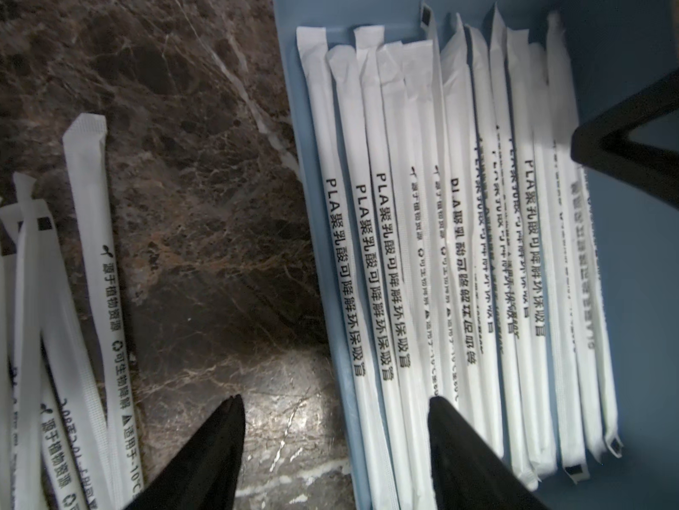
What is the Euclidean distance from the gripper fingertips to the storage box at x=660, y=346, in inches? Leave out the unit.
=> 7.0
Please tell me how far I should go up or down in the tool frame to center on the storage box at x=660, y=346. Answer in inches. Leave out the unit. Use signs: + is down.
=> 0.8
